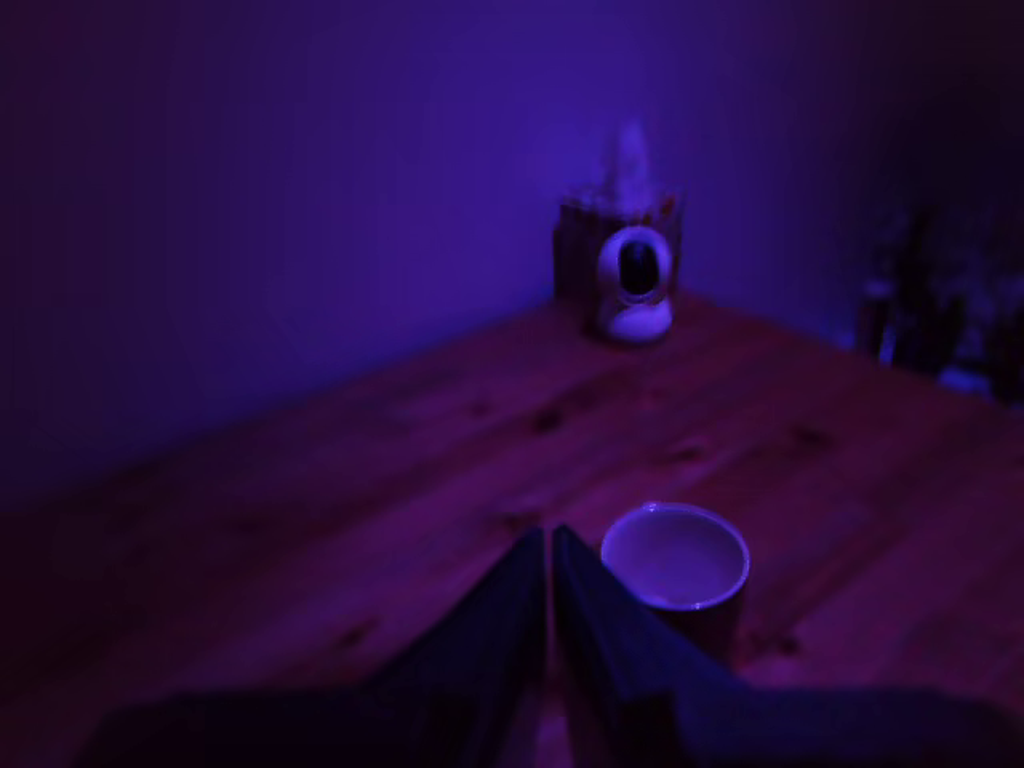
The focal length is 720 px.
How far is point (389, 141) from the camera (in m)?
0.71
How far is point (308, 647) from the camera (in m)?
0.48
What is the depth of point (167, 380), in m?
0.68
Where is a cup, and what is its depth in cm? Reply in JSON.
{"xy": [677, 556], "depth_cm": 45.0}
